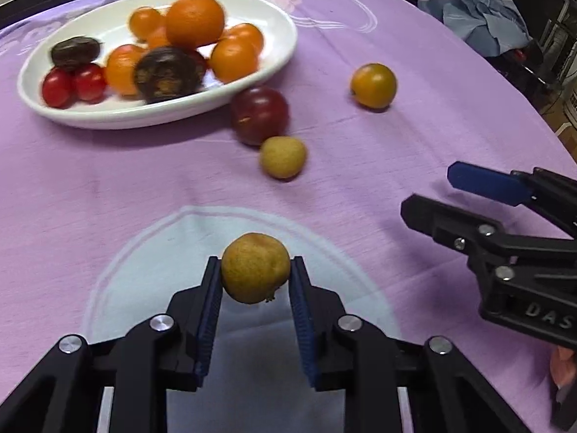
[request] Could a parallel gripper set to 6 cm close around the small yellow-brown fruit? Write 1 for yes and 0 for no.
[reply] 1
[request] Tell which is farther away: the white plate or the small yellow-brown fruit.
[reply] I'd go with the white plate.
